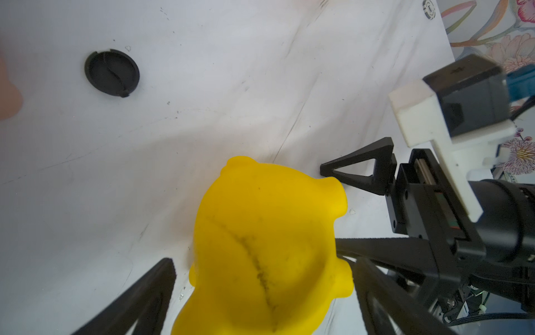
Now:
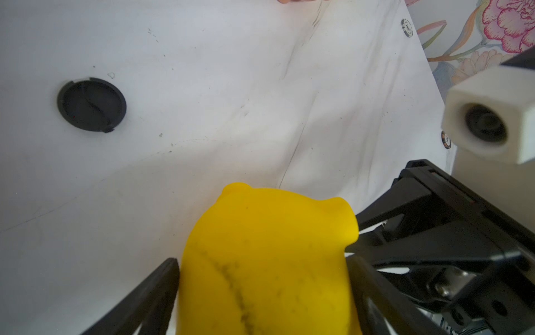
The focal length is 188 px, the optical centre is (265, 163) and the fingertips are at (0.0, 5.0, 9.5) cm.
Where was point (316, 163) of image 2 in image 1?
[314, 140]
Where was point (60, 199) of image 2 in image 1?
[86, 148]
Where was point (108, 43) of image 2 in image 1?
[125, 20]
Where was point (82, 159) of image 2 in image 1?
[103, 117]
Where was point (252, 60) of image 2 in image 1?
[255, 39]
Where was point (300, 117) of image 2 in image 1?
[300, 96]
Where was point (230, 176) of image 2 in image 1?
[230, 144]
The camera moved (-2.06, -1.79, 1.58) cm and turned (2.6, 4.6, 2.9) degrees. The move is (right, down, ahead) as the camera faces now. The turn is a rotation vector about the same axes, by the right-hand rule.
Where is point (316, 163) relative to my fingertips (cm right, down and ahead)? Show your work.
Same point in image 1: (314, 140)
Lens distortion: small
Without the rotation = (314, 140) rotated by (-2.6, -4.6, -2.9) degrees = (297, 147)
Shift in x = 297 − 316 = -19 px
Pixels from centre = 297 − 265 = 32 px
Depth = (focal length × move right − pixels from centre × move ahead) ÷ shift = (188 × (-2.06) − 32 × 1.58) ÷ (-19) = (-387.28 − 50.56) ÷ (-19) = -437.84 ÷ (-19) = 23.0 cm
Right of the camera = (x − centre x) × depth ÷ focal length = (316 − 265) × 23.0 ÷ 188 = 6.2 cm
Down from the camera = (y − centre y) × depth ÷ focal length = (163 − 163) × 23.0 ÷ 188 = 0.0 cm
From the fingertips = (right, down, depth) − fingertips = (6.2, 0.0, 23.0) − (0.0, 5.0, 9.5) = (6.2, -5.0, 13.5) cm
If I closed now, would that point be between the fingertips? no
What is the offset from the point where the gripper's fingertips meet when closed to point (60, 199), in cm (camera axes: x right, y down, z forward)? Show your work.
Same point in image 1: (86, 148)
Lens distortion: small, but non-square pixels can throw off triangulation
Depth by eye ≈ 11.7 cm
Right of the camera = (x − centre x) × depth ÷ focal length = (60 − 265) × 11.7 ÷ 188 = -12.8 cm
Down from the camera = (y − centre y) × depth ÷ focal length = (199 − 163) × 11.7 ÷ 188 = 2.2 cm
From the fingertips = (right, down, depth) − fingertips = (-12.8, 2.2, 11.7) − (0.0, 5.0, 9.5) = (-12.8, -2.8, 2.2) cm
If I closed now, would that point be between the fingertips? no
